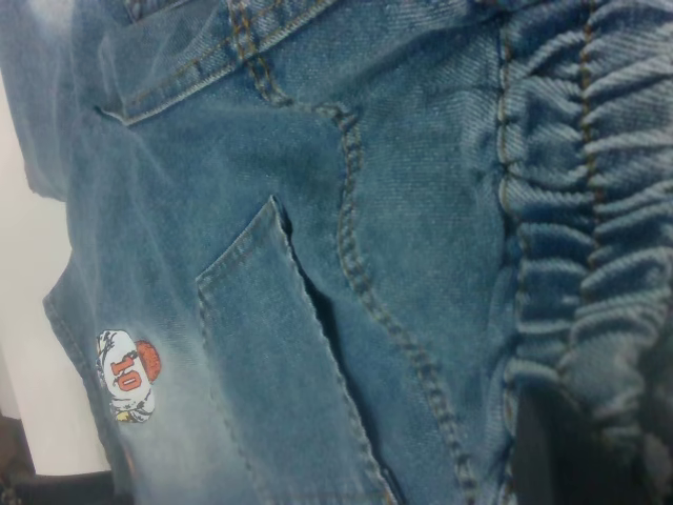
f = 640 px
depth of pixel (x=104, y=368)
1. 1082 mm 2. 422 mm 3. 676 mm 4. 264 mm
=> 2
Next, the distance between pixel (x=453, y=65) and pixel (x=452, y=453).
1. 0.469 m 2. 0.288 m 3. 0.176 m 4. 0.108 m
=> 4
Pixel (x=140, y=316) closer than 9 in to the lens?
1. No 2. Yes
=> 1
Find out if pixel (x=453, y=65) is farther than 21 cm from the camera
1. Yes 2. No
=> 2
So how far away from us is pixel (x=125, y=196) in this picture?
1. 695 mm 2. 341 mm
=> 2
